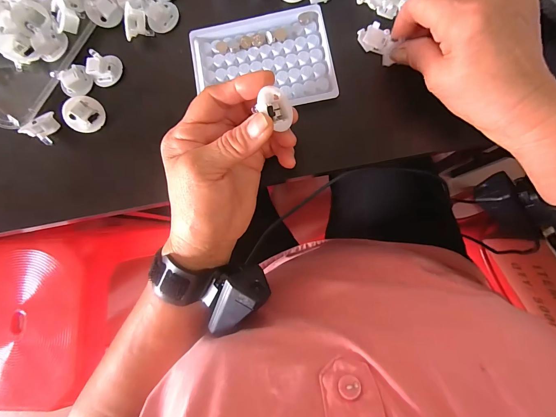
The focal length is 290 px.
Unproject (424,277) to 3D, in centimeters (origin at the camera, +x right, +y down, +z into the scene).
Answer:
(12.3, 5.7, 24.1)

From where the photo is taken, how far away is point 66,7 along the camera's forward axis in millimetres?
288

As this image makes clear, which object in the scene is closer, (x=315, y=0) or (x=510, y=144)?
(x=510, y=144)

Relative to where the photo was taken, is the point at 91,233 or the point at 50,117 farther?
the point at 91,233

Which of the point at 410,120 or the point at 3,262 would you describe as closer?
the point at 410,120

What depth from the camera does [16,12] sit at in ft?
0.96

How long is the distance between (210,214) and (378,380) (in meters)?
0.15

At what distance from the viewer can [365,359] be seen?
0.18m

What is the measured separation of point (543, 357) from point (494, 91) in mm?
165

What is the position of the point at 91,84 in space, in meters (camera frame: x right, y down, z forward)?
(-0.191, -0.127, 0.302)

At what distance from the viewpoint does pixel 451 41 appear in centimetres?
18.7

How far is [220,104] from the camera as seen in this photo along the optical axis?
0.713 feet

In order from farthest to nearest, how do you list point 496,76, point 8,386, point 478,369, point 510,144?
1. point 8,386
2. point 510,144
3. point 496,76
4. point 478,369

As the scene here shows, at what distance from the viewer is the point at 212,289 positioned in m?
0.24

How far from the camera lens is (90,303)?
57.8cm

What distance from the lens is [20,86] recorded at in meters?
0.34

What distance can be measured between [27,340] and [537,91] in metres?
0.82

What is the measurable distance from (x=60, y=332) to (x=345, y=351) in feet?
2.02

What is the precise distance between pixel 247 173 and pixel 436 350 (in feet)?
0.59

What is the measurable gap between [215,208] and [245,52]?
6.54 inches

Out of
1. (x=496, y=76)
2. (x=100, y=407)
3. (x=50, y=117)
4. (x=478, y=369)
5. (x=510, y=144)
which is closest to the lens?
(x=478, y=369)

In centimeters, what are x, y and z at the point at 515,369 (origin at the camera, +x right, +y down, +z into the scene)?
(13.1, 8.8, 16.0)

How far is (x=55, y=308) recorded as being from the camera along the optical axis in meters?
0.57
